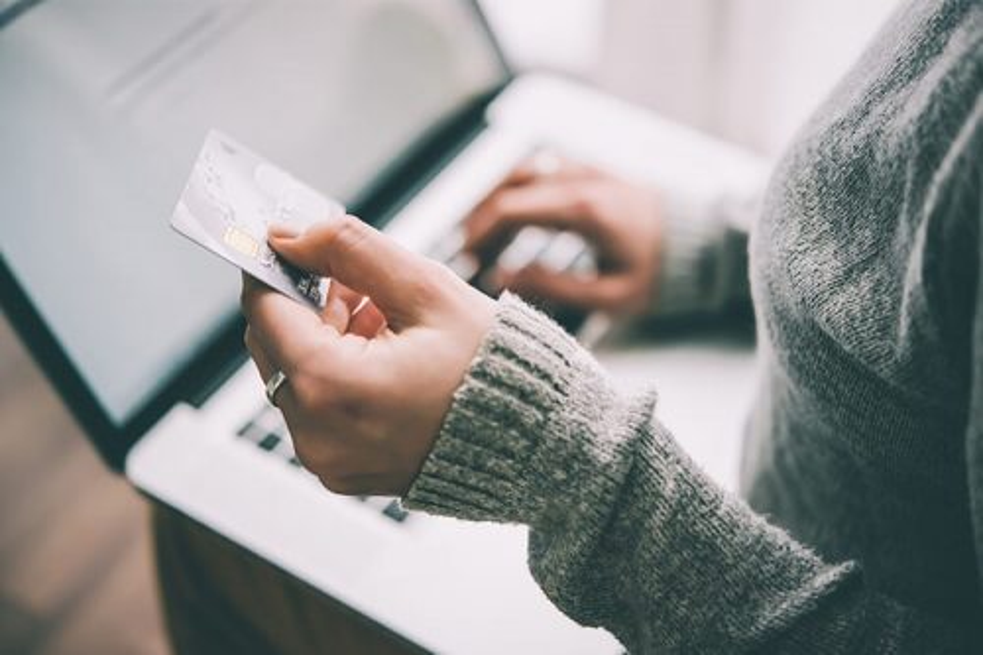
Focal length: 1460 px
- The credit card at (248,215) — how long is it?
- 0.083 meters.
- Which has more distance from the camera: the laptop keyboard at (478,278) or the sweater cuff at (506,423)?
- The laptop keyboard.
- The sweater cuff at (506,423), length end to end?
- 0.093 meters.
- the depth at the credit card at (248,215)?
- 0.668 meters.
